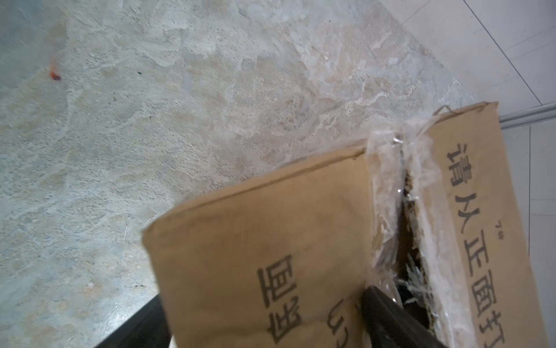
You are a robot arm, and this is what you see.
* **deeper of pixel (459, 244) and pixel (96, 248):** pixel (96, 248)
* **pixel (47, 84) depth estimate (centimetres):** 17.4
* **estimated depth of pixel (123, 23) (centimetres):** 20.0
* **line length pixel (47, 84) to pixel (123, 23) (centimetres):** 9.0
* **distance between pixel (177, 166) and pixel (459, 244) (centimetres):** 23.5
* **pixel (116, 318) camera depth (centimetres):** 18.3
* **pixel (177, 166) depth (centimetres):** 21.3
